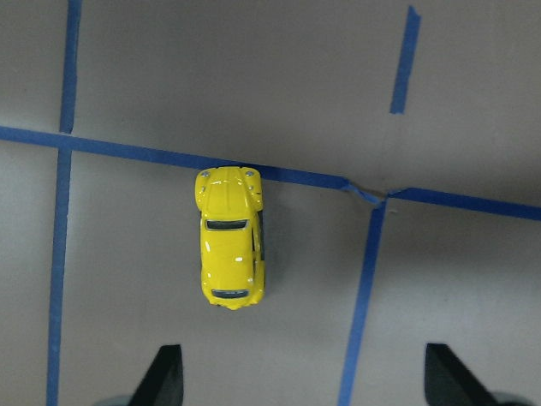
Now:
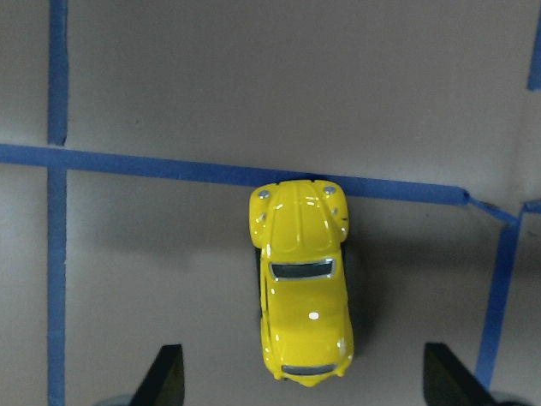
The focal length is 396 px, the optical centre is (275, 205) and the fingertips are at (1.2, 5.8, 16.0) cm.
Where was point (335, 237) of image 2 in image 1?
[250, 205]
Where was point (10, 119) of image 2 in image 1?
[33, 113]
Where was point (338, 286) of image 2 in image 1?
[250, 237]
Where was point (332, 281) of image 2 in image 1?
[246, 233]
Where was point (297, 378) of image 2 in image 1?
[223, 301]
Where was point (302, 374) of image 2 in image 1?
[225, 297]
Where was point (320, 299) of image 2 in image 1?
[237, 244]
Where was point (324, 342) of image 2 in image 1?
[241, 276]
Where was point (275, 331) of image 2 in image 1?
[207, 267]
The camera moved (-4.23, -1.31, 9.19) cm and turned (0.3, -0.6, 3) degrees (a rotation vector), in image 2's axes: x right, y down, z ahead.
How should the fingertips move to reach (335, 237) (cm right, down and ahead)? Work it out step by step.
Match in image 1: (250, 205)
Lens distortion: small
With the camera's turn undone = (250, 205) rotated by (-0.3, 0.6, -3) degrees = (254, 208)
Shift in x = 254 - 335 = -81 px
Pixels from centre = 254 - 275 = -21 px
Depth = (focal length * move right - pixels from centre * move ahead) / shift = (396 * (-4.23) - (-21) * 9.19) / (-81) = (-1675.08 - (-192.99)) / (-81) = -1482.09 / (-81) = 18.3 cm
Right of the camera = (x - centre x) * depth / focal length = (335 - 275) * 18.3 / 396 = 2.8 cm
Down from the camera = (y - centre y) * depth / focal length = (237 - 205) * 18.3 / 396 = 1.5 cm
Offset = (right, down, depth) - fingertips = (2.8, 1.5, 18.3) - (1.2, 5.8, 16.0) = (1.6, -4.3, 2.3) cm
If I closed now, would that point be between the fingertips? no
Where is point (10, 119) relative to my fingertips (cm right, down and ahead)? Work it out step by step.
Match in image 1: (33, 113)
Lens distortion: small
With the camera's turn undone = (33, 113) rotated by (-0.3, 0.6, -3) degrees = (35, 128)
Shift in x = 35 - 10 = 25 px
Pixels from centre = 35 - 275 = -240 px
Depth = (focal length * move right - pixels from centre * move ahead) / shift = (396 * (-4.23) - (-240) * 9.19) / 25 = (-1675.08 - (-2205.6)) / 25 = 530.52 / 25 = 21.2 cm
Right of the camera = (x - centre x) * depth / focal length = (10 - 275) * 21.2 / 396 = -14.2 cm
Down from the camera = (y - centre y) * depth / focal length = (119 - 205) * 21.2 / 396 = -4.6 cm
Offset = (right, down, depth) - fingertips = (-14.2, -4.6, 21.2) - (1.2, 5.8, 16.0) = (-15.4, -10.4, 5.2) cm
If I closed now, would that point be between the fingertips? no
